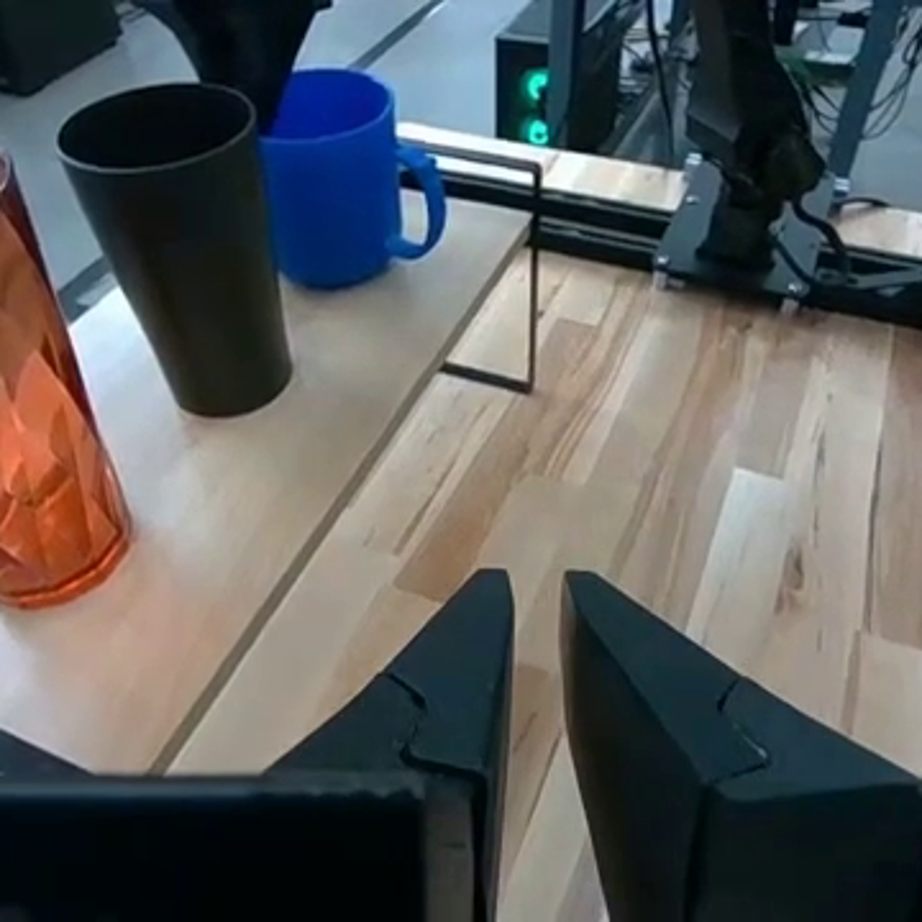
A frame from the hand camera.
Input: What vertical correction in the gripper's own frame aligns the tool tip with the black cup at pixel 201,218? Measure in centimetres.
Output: up by 3.7 centimetres
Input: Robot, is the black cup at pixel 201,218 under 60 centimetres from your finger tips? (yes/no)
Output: yes
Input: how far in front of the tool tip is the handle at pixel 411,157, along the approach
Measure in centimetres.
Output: 35.5 centimetres
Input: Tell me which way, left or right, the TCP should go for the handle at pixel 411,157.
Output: left
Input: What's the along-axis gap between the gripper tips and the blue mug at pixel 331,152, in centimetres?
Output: 32.6 centimetres
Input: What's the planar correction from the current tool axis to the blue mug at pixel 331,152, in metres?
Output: left by 0.079 metres; up by 0.062 metres
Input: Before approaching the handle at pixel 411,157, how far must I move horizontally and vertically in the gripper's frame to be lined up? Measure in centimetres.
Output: left by 4.3 centimetres; up by 6.0 centimetres
